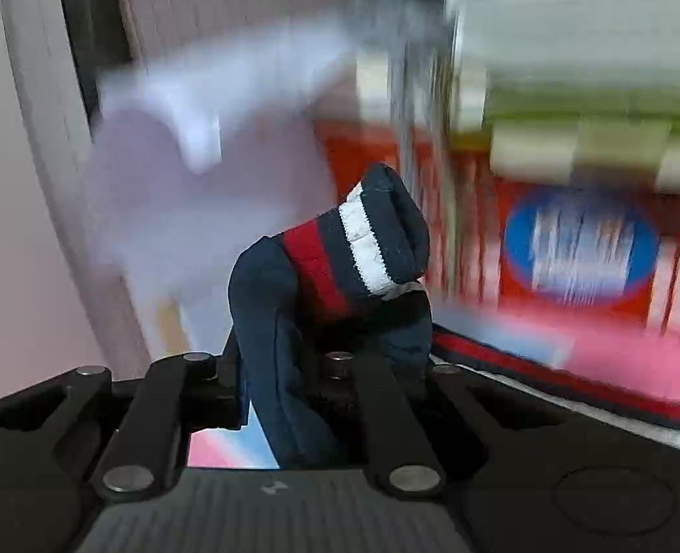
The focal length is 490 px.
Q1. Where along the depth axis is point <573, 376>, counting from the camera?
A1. ~26.5 cm

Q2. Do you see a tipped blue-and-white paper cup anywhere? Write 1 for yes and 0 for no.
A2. 0

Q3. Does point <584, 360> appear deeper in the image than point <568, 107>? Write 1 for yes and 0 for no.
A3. 1

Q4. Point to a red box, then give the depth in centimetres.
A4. <582, 245>, 28.1 cm

